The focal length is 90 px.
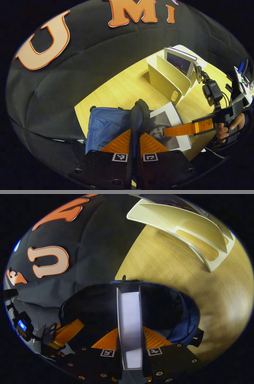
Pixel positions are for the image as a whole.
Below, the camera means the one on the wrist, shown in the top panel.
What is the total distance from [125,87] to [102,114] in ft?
0.91

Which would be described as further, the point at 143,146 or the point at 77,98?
the point at 77,98

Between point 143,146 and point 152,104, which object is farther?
point 152,104

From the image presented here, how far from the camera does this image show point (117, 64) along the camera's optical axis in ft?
1.89

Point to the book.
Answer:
[166,124]

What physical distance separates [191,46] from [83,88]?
112.1 centimetres

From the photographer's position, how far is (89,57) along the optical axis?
15.82 inches

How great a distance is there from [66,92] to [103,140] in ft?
1.37

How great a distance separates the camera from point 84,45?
0.32 meters

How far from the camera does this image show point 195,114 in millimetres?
346

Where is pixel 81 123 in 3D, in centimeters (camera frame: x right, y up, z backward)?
(-31.6, -22.2, -49.5)

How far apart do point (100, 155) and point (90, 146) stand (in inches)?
13.34

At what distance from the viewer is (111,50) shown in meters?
0.45

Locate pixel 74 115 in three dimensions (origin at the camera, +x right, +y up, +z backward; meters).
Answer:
(-0.457, -0.199, -0.607)

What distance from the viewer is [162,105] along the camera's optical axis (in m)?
0.44

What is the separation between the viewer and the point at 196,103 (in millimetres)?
378

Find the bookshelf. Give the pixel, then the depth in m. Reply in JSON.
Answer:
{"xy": [163, 79], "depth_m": 0.352}

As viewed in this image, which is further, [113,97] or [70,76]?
[113,97]

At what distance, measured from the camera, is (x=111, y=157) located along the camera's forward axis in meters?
0.06

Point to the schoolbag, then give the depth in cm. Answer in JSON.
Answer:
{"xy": [107, 125], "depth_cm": 34.9}
